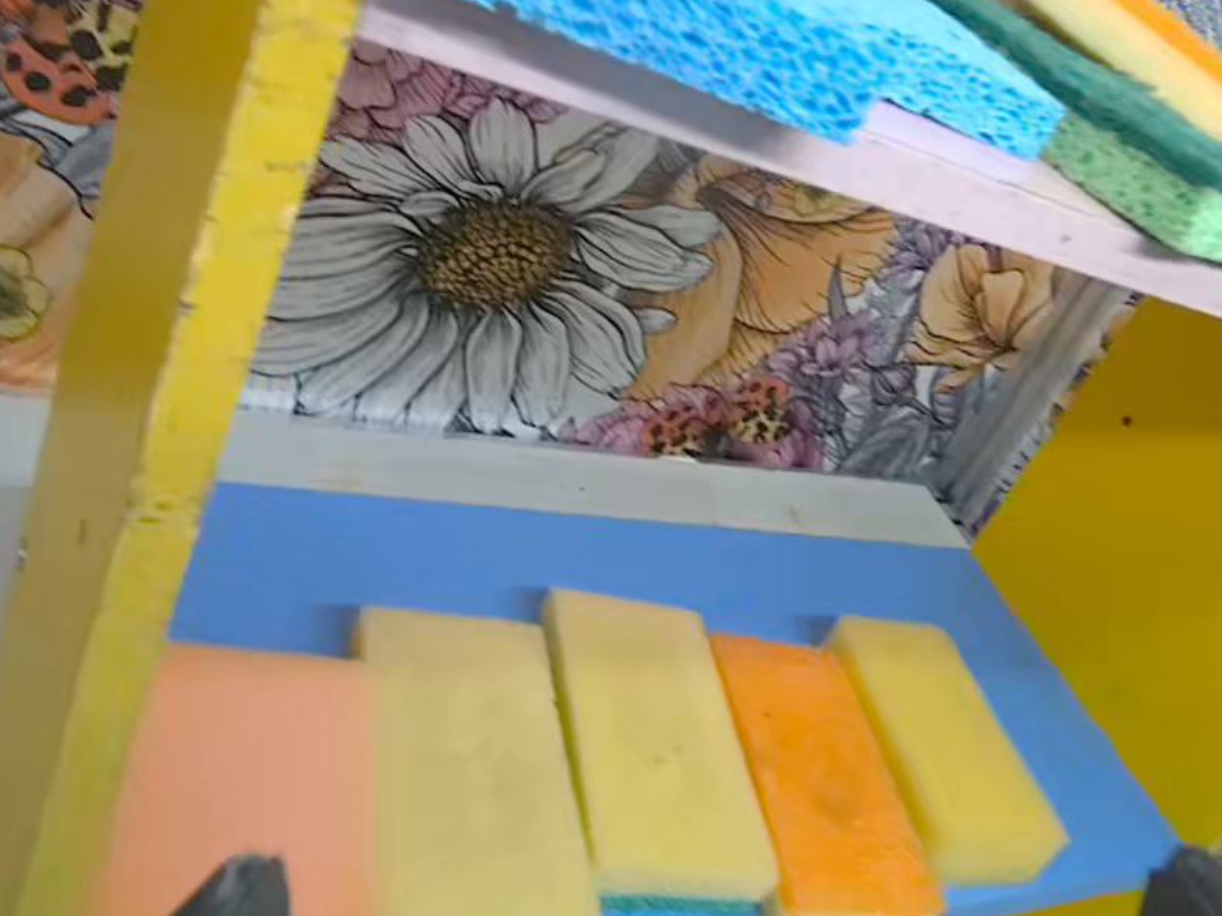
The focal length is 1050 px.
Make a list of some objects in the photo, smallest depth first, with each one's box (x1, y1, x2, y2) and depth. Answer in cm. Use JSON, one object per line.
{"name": "yellow sponge", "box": [543, 590, 777, 910], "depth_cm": 36.4}
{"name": "yellow sponge", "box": [826, 616, 1069, 886], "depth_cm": 42.9}

